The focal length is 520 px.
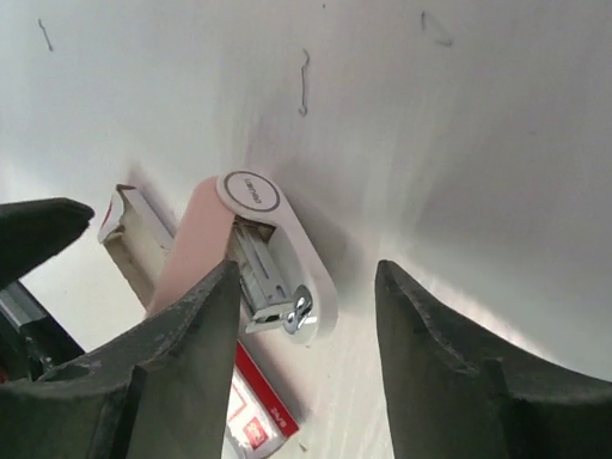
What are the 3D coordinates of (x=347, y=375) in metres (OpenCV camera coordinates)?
(0.015, 0.053, 0.187)

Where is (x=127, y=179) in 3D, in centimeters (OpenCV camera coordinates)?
(-9.1, -2.6, 26.3)

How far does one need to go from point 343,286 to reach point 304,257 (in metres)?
0.021

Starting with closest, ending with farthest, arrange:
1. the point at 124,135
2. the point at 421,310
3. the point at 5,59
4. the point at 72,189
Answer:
the point at 421,310 → the point at 124,135 → the point at 72,189 → the point at 5,59

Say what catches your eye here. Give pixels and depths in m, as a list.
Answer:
- white table [304,83]: 0.172 m
- pink stapler [246,236]: 0.173 m
- metal magazine [268,282]: 0.166 m

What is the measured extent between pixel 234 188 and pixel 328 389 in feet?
0.271

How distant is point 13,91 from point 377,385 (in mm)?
308

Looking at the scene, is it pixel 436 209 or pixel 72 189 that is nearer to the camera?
pixel 436 209

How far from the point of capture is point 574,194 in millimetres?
123

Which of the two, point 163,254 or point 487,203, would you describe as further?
point 163,254

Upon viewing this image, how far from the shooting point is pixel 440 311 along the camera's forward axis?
0.103m

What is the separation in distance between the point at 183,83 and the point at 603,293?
0.568 ft

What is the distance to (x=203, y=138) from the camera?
0.214m

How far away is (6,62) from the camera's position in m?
0.337

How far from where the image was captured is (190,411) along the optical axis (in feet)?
0.288

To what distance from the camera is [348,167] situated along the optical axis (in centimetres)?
16.7

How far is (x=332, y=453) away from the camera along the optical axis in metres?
0.201

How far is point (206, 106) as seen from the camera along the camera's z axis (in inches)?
8.24
